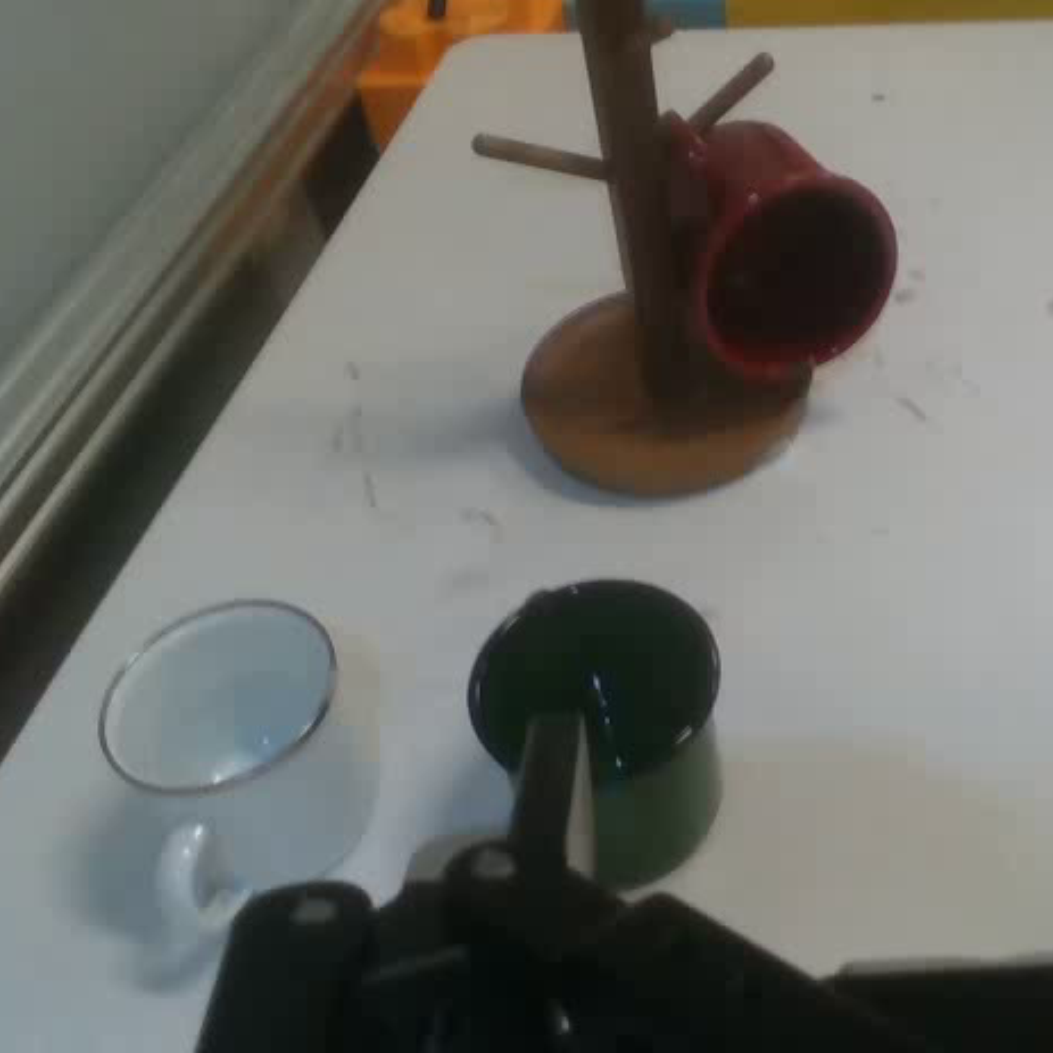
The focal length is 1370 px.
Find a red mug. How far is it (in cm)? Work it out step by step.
Location: (783, 244)
Edge pixels: (778, 129), (791, 375)
Size in pixels = sqrt((791 - 778)**2 + (375 - 129)**2) = 246 px
Physical size ~ 11.4 cm
Depth = focal length * physical size / size in pixels = 1370 * 11.4 / 246 = 63.5 cm
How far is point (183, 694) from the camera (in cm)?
54.0
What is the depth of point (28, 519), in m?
0.824
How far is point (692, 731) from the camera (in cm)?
48.1
